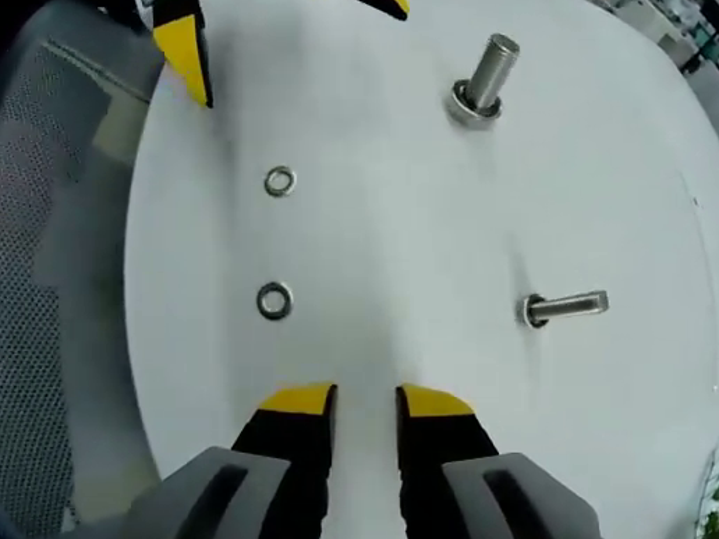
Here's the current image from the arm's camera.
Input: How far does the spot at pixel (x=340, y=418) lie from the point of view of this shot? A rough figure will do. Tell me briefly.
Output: Looks like 134 mm.
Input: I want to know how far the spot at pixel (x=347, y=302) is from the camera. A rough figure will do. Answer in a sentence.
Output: The spot at pixel (x=347, y=302) sits about 145 mm away.
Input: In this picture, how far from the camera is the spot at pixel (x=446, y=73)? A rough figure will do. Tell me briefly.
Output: Roughly 179 mm from the viewpoint.
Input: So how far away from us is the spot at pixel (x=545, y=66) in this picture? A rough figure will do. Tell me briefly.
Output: About 191 mm.
